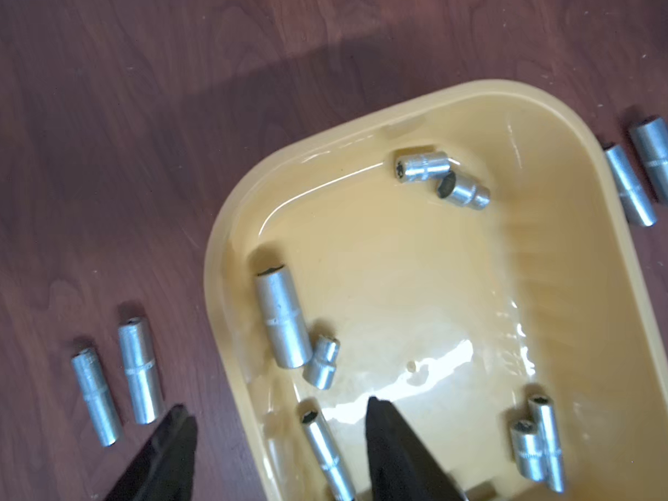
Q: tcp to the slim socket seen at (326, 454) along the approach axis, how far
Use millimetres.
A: 55mm
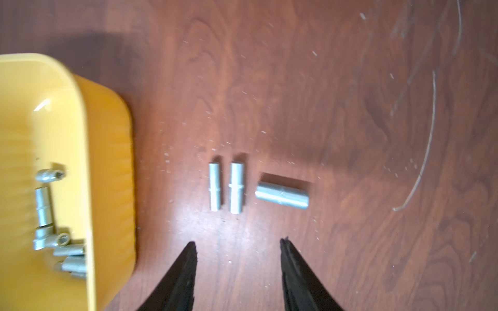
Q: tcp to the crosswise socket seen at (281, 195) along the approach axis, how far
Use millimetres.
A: 65mm
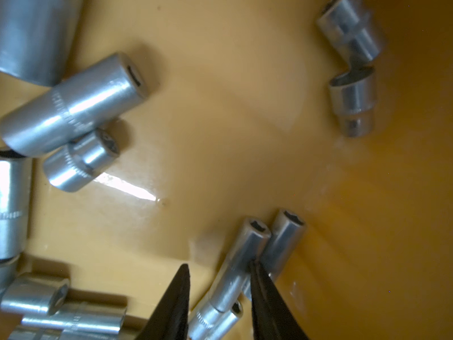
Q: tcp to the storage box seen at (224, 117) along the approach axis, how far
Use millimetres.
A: 22mm
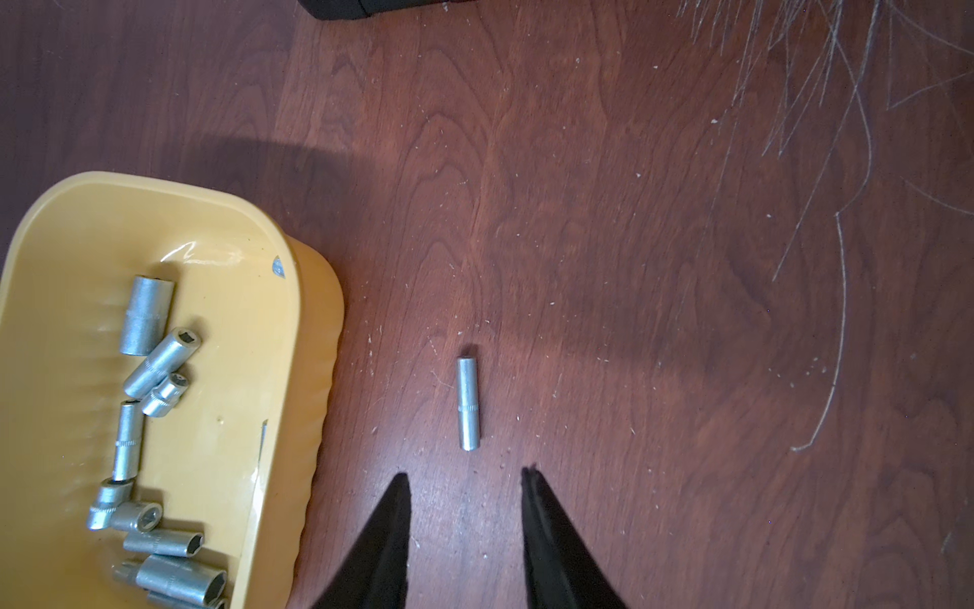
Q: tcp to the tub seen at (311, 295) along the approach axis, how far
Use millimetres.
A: 79mm
